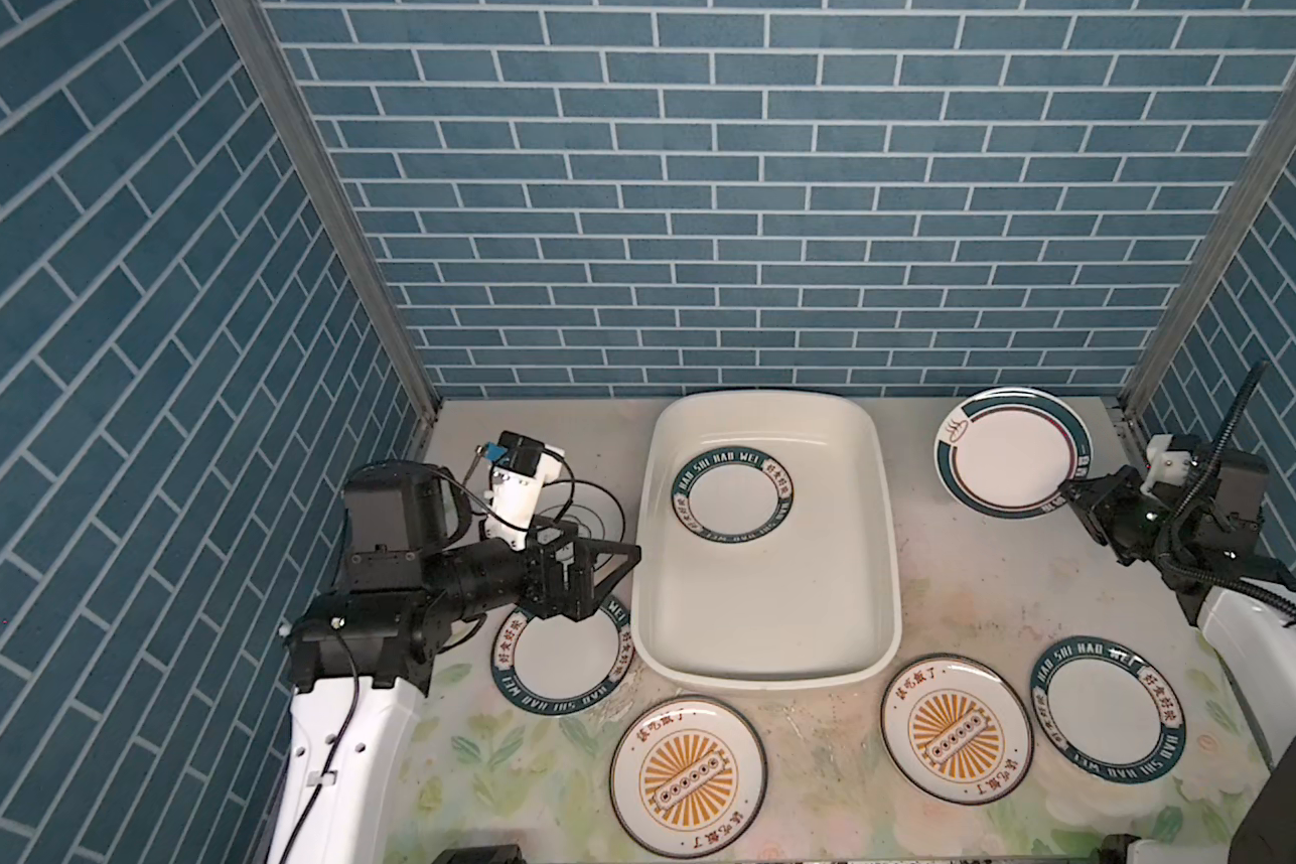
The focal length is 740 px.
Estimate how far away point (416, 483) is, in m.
0.534
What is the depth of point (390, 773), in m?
0.453
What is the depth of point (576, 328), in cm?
115.8
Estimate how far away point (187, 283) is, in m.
0.743
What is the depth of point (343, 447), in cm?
102.4
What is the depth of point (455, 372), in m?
1.234
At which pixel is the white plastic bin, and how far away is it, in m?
(814, 604), 0.994 m
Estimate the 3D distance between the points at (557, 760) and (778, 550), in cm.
39.0
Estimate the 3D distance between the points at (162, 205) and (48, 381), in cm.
21.8
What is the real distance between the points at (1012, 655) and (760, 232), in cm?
65.7
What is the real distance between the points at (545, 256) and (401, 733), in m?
0.762
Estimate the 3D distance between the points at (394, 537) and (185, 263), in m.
0.458
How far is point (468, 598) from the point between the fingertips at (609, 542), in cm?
15.2
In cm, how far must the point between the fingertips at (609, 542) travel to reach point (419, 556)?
20.0
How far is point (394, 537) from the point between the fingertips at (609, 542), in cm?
21.3
